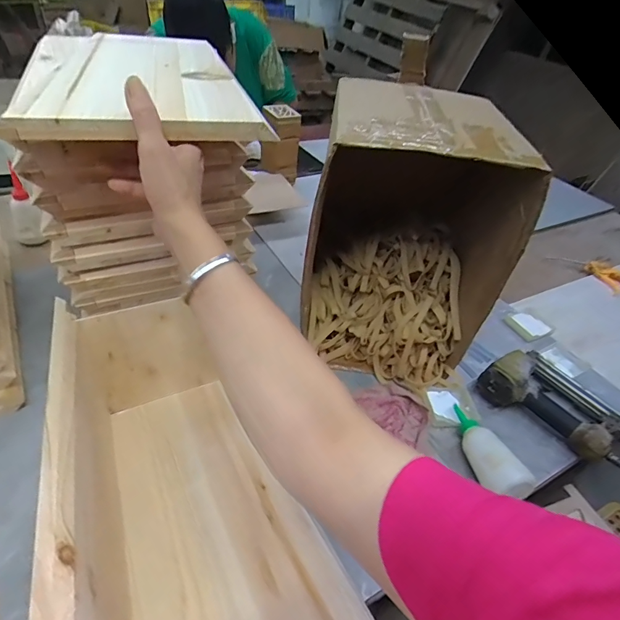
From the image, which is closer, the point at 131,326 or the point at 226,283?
the point at 226,283

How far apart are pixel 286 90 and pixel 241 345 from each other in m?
1.23

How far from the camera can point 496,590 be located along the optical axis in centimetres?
18.4

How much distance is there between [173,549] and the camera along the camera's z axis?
46.4cm

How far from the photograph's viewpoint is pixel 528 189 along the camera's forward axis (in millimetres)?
494

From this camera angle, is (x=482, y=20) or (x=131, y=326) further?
(x=482, y=20)

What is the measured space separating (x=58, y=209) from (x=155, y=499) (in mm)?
362

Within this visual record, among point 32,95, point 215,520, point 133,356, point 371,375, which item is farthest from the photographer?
point 371,375

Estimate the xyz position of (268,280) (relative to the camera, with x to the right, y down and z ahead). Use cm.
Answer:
(-9.2, -6.6, 89.3)

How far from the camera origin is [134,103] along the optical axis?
1.156 ft

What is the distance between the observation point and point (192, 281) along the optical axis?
0.36 metres

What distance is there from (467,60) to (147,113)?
8.474 ft

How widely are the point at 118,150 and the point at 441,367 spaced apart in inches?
22.36

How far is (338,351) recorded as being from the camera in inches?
28.27

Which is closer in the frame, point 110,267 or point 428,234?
point 110,267

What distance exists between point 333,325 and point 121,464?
1.239 feet

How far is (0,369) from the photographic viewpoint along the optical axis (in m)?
0.55

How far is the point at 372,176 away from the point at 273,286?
0.32m

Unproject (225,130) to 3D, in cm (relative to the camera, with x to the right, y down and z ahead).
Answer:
(-8.1, -17.2, 39.0)

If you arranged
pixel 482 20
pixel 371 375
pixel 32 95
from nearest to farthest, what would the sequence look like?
1. pixel 32 95
2. pixel 371 375
3. pixel 482 20

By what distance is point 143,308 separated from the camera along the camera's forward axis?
51.9cm

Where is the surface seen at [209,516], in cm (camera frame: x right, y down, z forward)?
(-12.3, 25.1, 49.3)

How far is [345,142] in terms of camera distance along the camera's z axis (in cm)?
45.8
